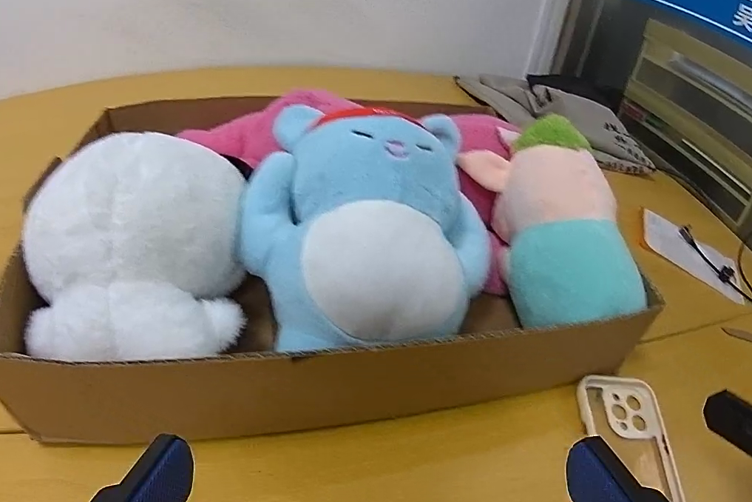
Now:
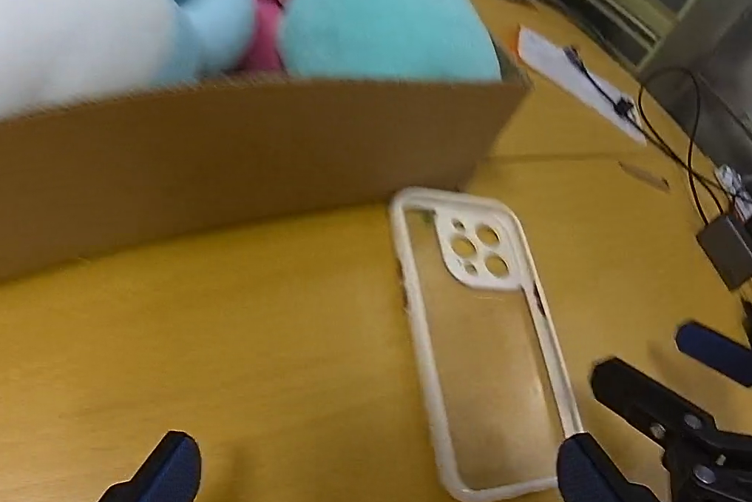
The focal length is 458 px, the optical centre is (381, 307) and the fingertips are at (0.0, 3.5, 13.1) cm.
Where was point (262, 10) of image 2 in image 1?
[492, 245]
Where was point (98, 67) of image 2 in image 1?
[430, 307]
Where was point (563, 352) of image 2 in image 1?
[680, 478]
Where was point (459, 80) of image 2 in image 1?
[625, 314]
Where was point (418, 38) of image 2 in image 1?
[601, 286]
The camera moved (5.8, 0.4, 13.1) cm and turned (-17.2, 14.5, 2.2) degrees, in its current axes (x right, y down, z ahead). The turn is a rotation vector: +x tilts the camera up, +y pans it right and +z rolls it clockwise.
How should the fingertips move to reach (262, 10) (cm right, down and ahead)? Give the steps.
Same point in image 1: (492, 245)
Lens distortion: too large to triangulate
Estimated depth ~ 21.4 cm
Right of the camera ~ -6.7 cm
Down from the camera ~ -16.8 cm
Offset = (right, down, depth) - fingertips = (-6.7, -16.8, 21.4) - (0.0, 3.5, 13.1) = (-6.7, -20.3, 8.3) cm
Between the fingers? no
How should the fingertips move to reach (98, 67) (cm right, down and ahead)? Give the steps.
Same point in image 1: (430, 307)
Lens distortion: too large to triangulate
Estimated depth ~ 12.0 cm
Right of the camera ~ -9.8 cm
Down from the camera ~ -8.3 cm
Offset = (right, down, depth) - fingertips = (-9.8, -8.3, 12.0) - (0.0, 3.5, 13.1) = (-9.8, -11.8, -1.1) cm
Between the fingers? no
